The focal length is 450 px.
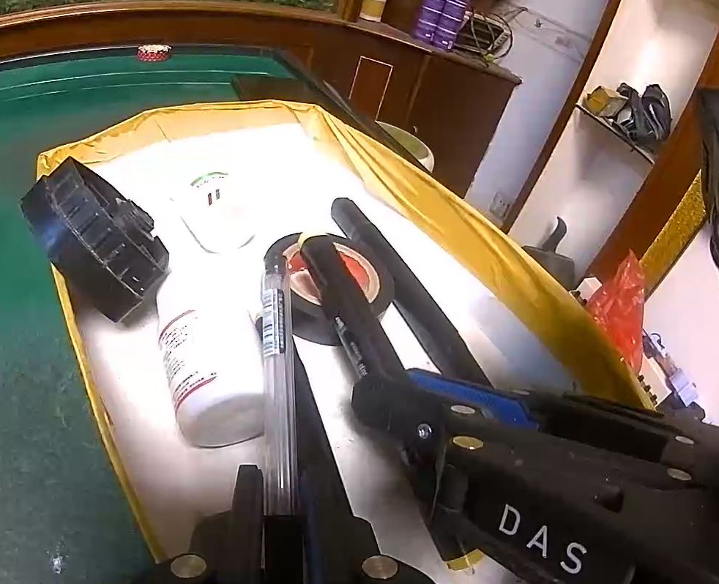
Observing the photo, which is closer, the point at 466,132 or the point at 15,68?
the point at 15,68

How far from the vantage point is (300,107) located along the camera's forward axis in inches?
11.44

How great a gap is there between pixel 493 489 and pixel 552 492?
13 mm

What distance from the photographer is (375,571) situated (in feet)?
0.234

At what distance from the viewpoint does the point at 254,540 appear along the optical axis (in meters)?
0.079

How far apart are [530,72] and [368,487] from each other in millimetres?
1591

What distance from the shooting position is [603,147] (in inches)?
42.38

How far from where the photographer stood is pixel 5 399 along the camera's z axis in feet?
0.421

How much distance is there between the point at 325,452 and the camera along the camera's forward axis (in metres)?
0.136

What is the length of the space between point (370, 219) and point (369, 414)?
0.143m

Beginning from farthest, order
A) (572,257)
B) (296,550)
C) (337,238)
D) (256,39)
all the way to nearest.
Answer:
(572,257), (256,39), (337,238), (296,550)

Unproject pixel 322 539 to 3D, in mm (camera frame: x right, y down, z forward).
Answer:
(-6, 51, 82)

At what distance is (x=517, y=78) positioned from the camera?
54.56 inches

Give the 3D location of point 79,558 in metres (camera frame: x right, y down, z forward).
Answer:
(-0.085, 0.082, 0.101)

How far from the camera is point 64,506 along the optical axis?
4.38 inches

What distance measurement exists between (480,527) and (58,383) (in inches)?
6.11

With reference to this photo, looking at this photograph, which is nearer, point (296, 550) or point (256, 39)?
point (296, 550)
